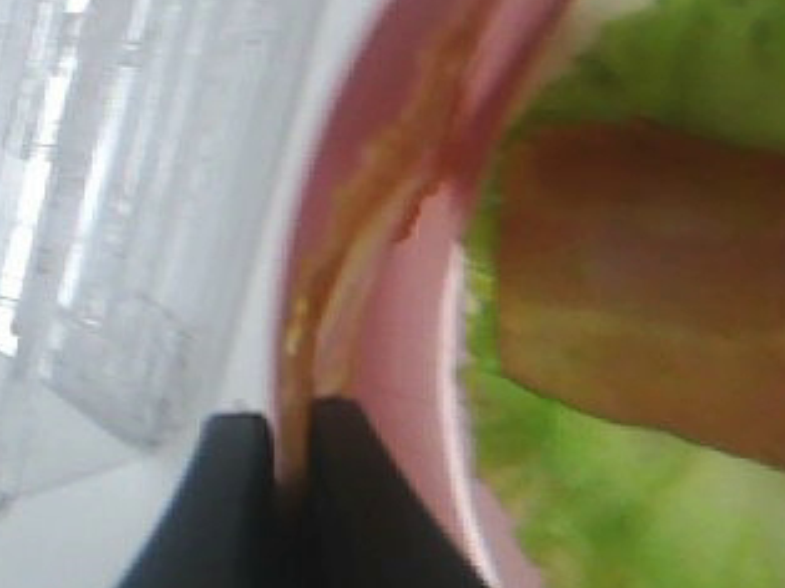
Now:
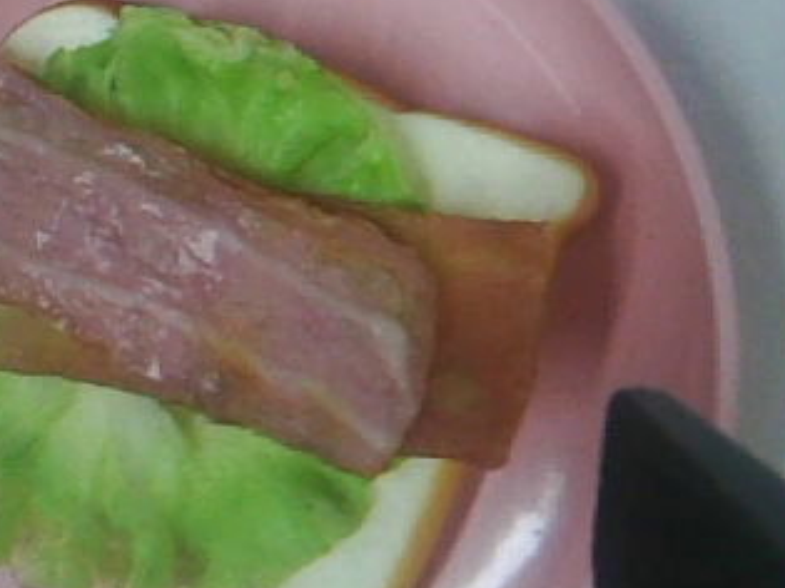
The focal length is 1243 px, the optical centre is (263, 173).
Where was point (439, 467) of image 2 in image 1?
out of view
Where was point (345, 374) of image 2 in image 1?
out of view
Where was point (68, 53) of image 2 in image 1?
out of view
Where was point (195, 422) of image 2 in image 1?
out of view
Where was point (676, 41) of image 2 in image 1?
out of view
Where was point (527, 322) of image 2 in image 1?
out of view
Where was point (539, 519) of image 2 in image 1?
out of view
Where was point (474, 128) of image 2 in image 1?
out of view
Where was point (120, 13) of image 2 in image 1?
out of view
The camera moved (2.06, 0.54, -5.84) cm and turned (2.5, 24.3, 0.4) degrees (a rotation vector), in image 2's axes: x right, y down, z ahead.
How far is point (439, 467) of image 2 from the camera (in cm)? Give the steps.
Same point in image 1: out of view, so can't triangulate
Estimated depth ≈ 22.4 cm
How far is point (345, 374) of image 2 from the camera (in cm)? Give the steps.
Same point in image 1: out of view, so can't triangulate
Estimated depth ≈ 22.0 cm
